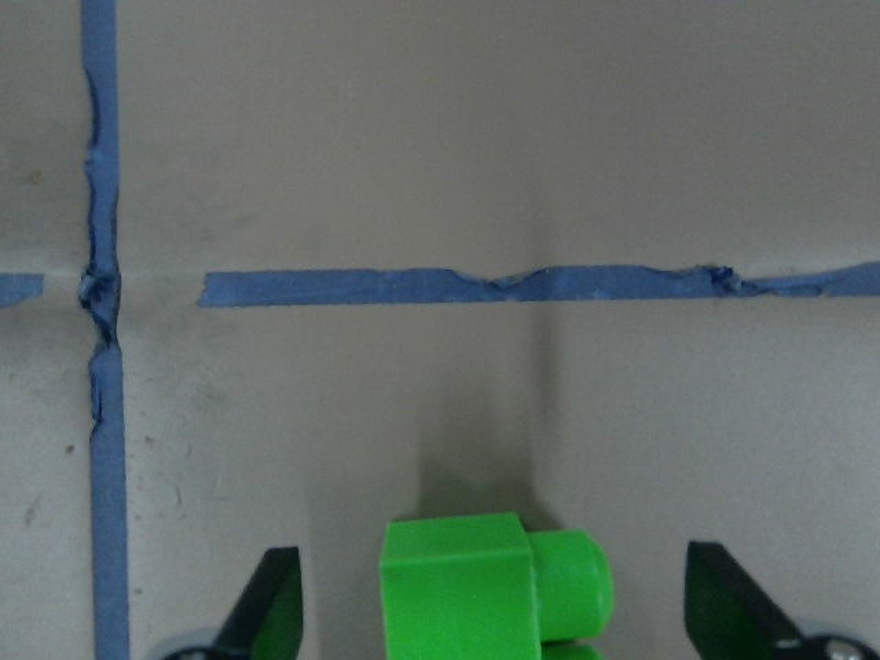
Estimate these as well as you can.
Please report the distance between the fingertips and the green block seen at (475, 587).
0.3 inches.
